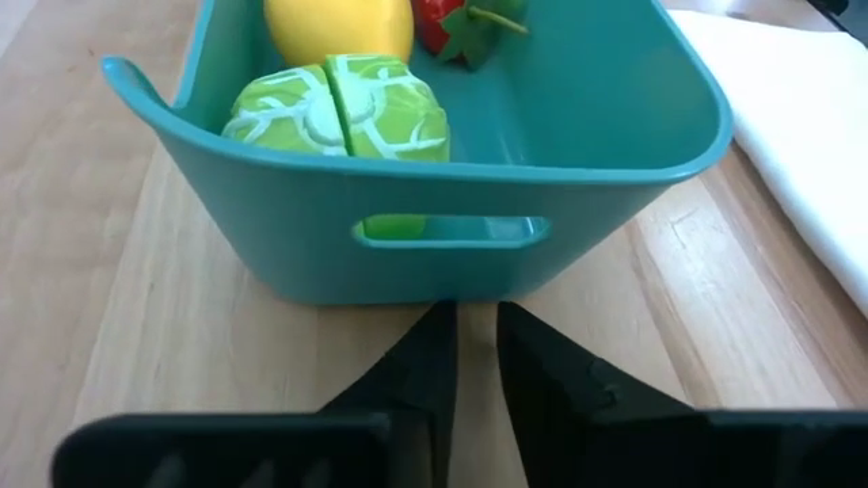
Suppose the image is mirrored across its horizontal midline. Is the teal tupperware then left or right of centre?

right

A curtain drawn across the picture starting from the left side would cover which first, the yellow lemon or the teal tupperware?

the yellow lemon

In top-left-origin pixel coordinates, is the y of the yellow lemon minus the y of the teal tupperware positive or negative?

negative

